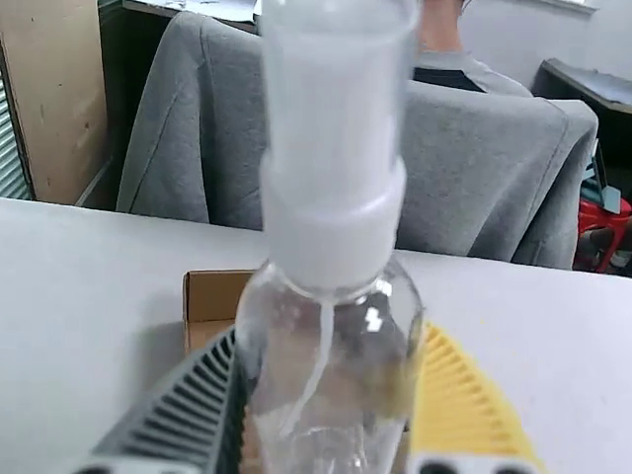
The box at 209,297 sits 382 millimeters from the camera.
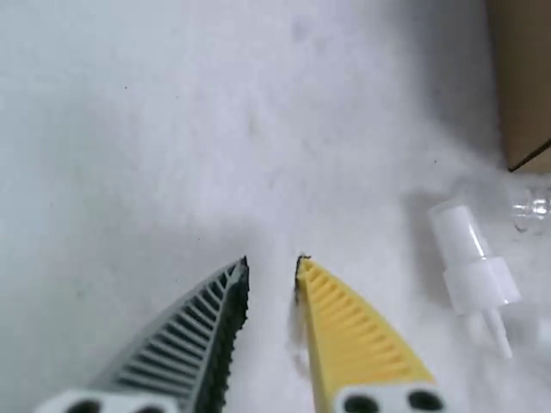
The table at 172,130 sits 189 millimeters from the camera.
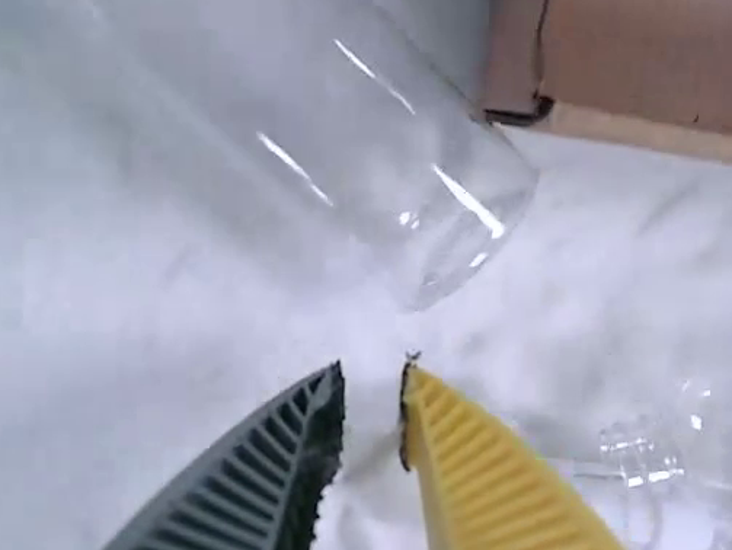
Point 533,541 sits 90 millimeters from the camera.
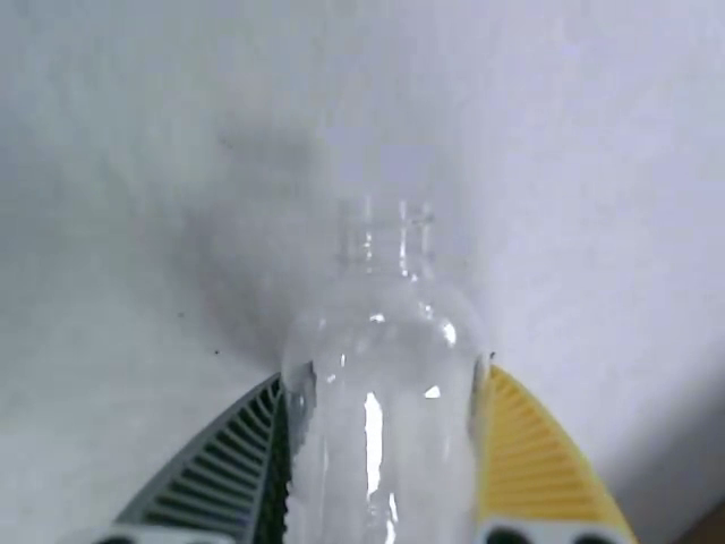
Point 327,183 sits 120 millimeters from the camera.
